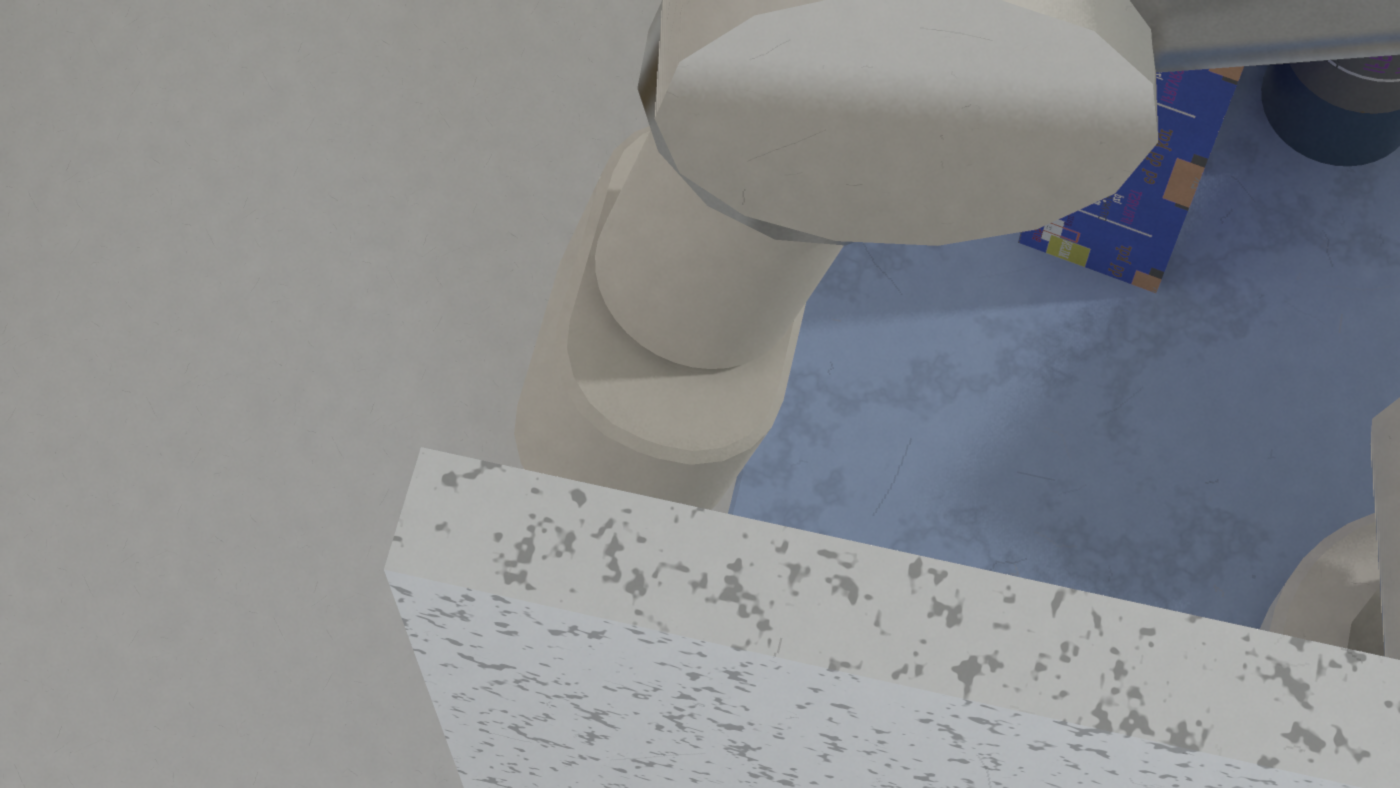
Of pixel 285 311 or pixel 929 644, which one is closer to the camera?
pixel 929 644

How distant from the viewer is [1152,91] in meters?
0.424

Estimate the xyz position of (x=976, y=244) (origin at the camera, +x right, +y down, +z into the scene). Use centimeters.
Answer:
(10.4, -5.6, 90.7)

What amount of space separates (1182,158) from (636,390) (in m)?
0.310

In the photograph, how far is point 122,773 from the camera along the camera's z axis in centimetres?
174.5

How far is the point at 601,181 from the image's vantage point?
0.595 meters

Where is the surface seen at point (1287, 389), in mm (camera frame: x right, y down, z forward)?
(216, -2, 883)

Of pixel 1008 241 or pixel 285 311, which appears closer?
pixel 1008 241

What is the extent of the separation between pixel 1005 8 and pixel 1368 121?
0.527 metres

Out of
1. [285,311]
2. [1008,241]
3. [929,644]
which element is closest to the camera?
[929,644]

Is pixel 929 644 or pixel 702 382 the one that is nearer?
pixel 929 644

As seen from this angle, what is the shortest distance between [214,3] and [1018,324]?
1.270m

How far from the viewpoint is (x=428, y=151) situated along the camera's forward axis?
1953 mm

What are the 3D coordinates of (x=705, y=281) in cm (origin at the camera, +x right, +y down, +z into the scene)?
(0.1, -2.5, 54.0)

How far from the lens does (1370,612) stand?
78.1 centimetres

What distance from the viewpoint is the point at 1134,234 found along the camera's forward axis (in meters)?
0.867

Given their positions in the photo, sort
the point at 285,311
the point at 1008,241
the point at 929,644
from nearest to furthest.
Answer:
the point at 929,644, the point at 1008,241, the point at 285,311

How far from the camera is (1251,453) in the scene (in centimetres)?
87.3

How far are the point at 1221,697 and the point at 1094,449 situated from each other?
53.4cm

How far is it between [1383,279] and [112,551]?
116.2cm

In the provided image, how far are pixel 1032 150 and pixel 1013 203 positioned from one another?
2.1cm

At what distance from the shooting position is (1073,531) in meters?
0.861

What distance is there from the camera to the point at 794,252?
0.527 m
